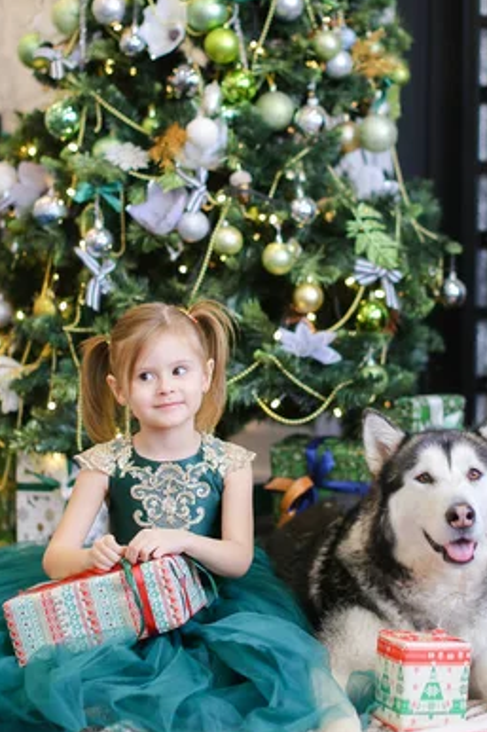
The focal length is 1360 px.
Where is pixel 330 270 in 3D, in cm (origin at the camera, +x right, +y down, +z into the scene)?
(23, -25, 352)

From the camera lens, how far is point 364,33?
12.4ft

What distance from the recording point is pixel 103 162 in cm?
344

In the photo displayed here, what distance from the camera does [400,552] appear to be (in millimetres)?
2385

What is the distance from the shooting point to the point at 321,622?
2.54 meters

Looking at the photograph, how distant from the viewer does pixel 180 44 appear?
3.56 meters

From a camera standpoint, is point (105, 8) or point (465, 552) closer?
point (465, 552)

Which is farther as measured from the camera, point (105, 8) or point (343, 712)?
point (105, 8)

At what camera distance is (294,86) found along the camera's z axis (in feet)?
11.8

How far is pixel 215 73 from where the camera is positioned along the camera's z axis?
360 centimetres

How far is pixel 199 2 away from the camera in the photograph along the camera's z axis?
338cm

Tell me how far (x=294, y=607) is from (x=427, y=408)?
1226 millimetres

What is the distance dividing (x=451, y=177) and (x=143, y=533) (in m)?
2.61

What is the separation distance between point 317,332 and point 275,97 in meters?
0.62

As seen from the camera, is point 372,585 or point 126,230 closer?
point 372,585

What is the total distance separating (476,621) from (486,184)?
2459mm

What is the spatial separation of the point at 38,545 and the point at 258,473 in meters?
2.05

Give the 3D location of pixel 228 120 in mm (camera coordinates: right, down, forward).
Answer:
(-39, -634, 3491)

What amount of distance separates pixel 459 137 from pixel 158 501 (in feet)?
8.25

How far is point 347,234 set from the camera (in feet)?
11.8

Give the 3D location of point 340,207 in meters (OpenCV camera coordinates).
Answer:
(0.26, -0.42, 3.63)
